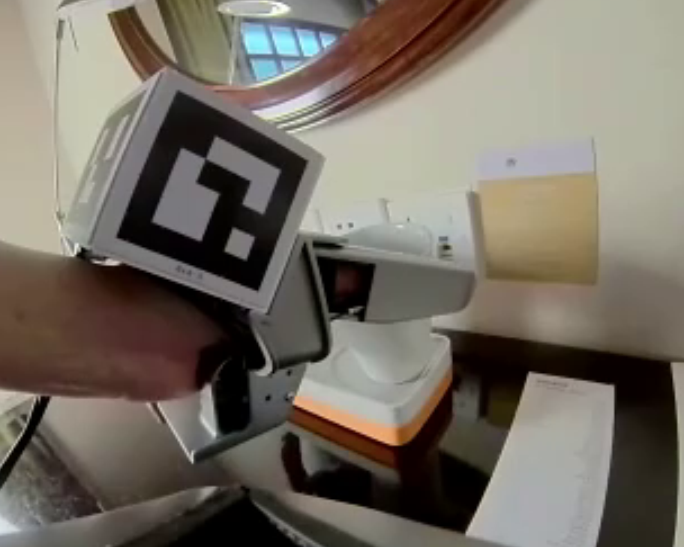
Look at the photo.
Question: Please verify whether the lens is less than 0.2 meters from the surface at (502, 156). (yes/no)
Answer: no

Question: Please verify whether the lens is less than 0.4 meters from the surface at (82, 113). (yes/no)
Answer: no

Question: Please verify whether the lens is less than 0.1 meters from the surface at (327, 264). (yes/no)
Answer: no

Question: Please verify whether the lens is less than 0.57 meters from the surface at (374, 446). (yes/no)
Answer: yes

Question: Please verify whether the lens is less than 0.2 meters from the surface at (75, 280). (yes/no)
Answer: yes

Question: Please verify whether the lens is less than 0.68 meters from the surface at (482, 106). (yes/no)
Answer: yes

